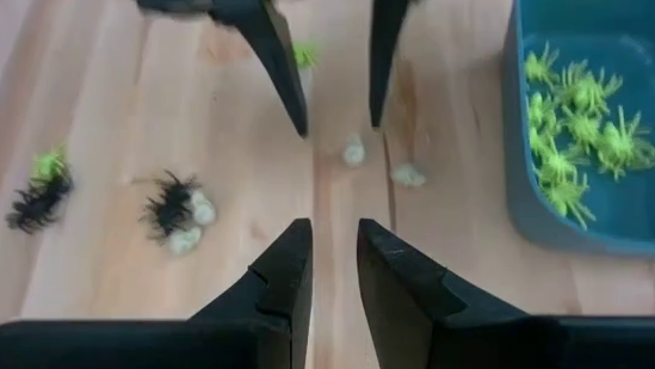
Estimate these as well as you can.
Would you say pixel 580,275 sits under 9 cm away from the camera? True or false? false
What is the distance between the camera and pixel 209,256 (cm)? Roughly 22.3 cm from the viewpoint.
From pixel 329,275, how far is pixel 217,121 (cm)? That's roughly 12.6 cm.
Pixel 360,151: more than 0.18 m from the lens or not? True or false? true
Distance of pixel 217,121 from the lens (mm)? Approximately 257 mm.
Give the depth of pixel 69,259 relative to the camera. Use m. Close to 0.232 m.
